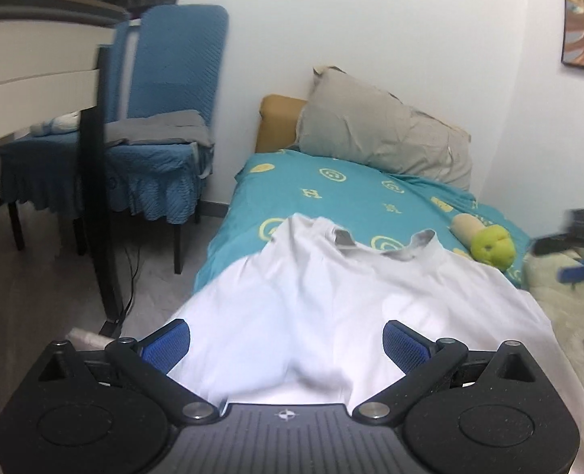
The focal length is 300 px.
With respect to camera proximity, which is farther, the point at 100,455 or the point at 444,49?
the point at 444,49

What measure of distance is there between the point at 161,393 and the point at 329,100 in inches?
39.55

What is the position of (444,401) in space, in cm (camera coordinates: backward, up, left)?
(-5.7, -3.9, -3.7)

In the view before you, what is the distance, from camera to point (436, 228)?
0.630 metres

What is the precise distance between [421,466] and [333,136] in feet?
3.222

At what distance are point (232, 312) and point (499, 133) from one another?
149.3 centimetres

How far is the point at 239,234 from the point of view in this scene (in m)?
0.453

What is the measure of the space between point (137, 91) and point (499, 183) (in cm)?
162.8

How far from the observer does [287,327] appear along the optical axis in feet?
0.905

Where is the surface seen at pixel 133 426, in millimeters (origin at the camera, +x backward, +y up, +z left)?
(-47, -39, 33)

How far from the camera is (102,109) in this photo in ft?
1.482

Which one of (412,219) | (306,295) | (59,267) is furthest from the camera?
(59,267)

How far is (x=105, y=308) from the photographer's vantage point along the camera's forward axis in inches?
25.88

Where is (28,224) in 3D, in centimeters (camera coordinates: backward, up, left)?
(-92.2, 7.2, 112.7)

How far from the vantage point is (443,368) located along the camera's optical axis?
75mm

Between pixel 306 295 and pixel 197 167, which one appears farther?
pixel 197 167

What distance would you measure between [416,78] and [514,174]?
0.623m

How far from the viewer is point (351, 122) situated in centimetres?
92.6

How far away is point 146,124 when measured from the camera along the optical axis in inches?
31.08

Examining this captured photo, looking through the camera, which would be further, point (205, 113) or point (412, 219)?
point (205, 113)

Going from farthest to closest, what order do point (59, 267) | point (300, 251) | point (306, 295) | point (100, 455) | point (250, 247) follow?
point (59, 267), point (250, 247), point (300, 251), point (306, 295), point (100, 455)

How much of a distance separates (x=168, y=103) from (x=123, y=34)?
15.48 inches

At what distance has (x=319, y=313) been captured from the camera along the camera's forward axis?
0.292 metres
